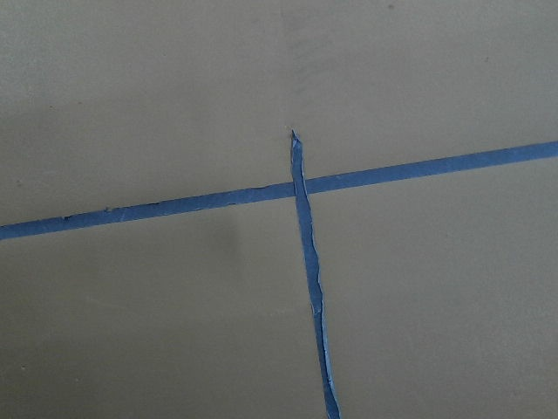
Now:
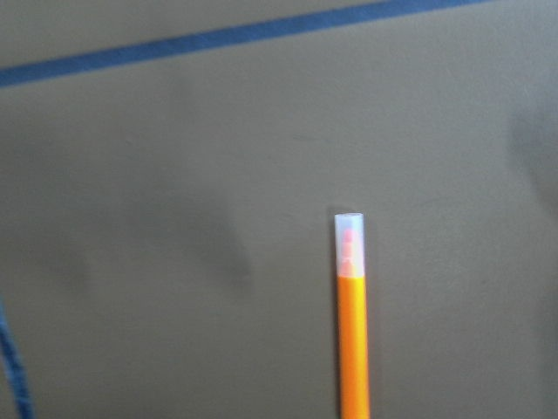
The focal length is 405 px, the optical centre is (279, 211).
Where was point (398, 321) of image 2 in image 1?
out of view
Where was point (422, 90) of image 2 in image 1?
out of view
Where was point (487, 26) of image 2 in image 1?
out of view
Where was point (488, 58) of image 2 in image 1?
out of view
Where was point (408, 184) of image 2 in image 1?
out of view
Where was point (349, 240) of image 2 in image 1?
out of view
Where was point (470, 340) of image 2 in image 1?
out of view
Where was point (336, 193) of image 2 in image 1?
out of view
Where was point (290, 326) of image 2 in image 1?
out of view
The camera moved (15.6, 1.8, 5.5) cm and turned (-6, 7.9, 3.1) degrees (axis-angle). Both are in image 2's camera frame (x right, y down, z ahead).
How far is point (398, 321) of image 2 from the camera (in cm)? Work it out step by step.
Same point in image 1: out of view, so can't triangulate
Estimated depth ≈ 25.4 cm
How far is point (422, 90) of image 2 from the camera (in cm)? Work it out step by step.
Same point in image 1: out of view, so can't triangulate
Estimated depth ≈ 24.1 cm
